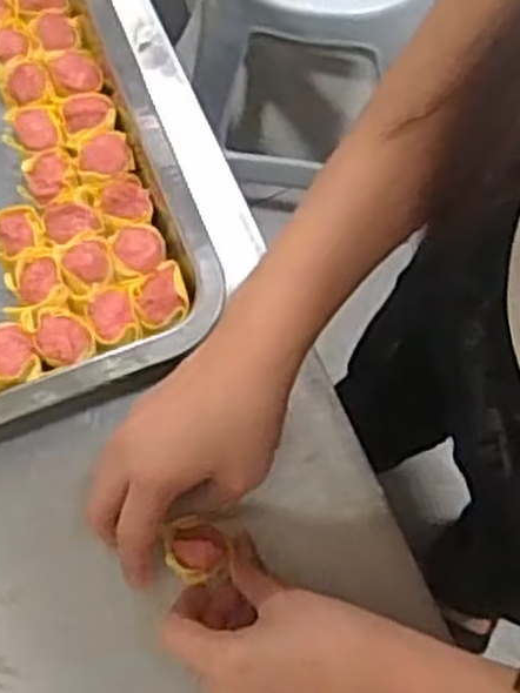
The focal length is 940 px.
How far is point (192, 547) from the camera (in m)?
0.466
